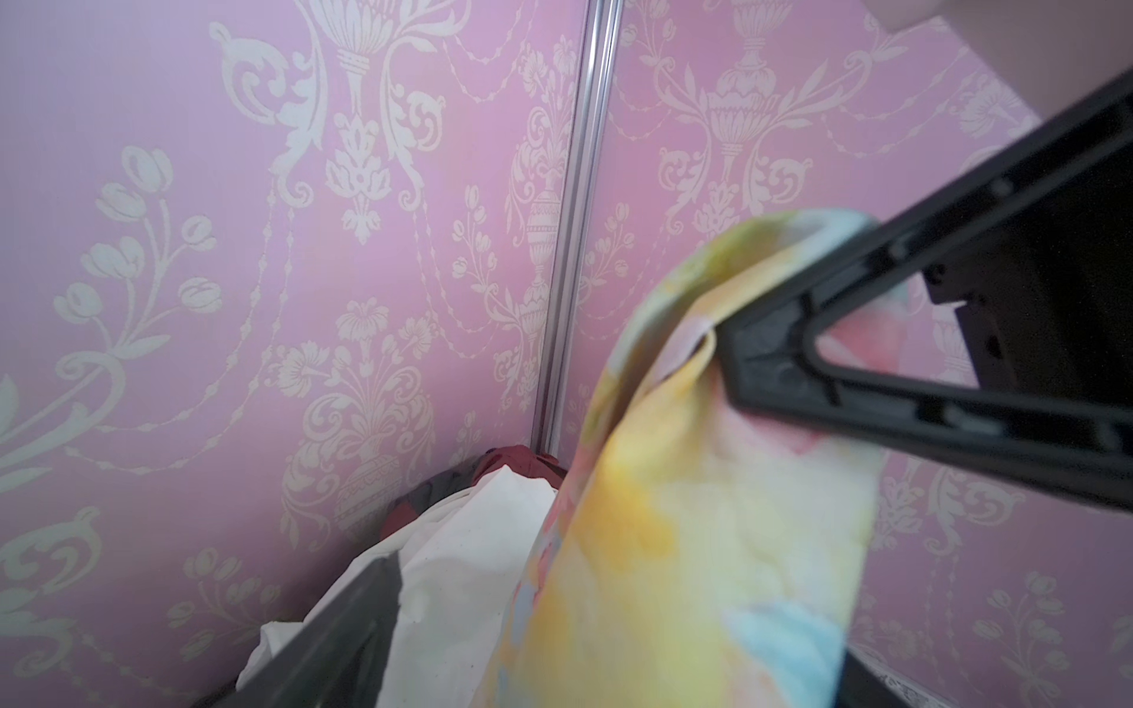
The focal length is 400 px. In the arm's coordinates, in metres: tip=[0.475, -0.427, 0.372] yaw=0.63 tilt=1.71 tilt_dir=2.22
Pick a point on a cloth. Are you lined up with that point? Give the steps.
Cloth: pixel (729, 632)
Going straight down, the gripper lands at: (559, 577)
Offset right in the picture ≈ 0.020 m
Offset up in the picture ≈ -0.032 m
Picture right, in the arm's axes = (cos(yaw), sin(yaw)) = (cos(0.63), sin(0.63)) = (0.808, 0.589)
Picture up, in the arm's axes = (-sin(yaw), cos(yaw)) = (-0.589, 0.808)
Move = offset right × picture right + offset up × picture up = 0.020 × (0.808, 0.589) + (-0.032) × (-0.589, 0.808) = (0.035, -0.014) m
Goal = tip + move = (0.475, -0.427) + (0.035, -0.014) = (0.510, -0.441) m
Distance to move = √(0.035² + (-0.014)²) = 0.038 m
Lined up (within 0.02 m)? 0.038 ≥ 0.02, so no
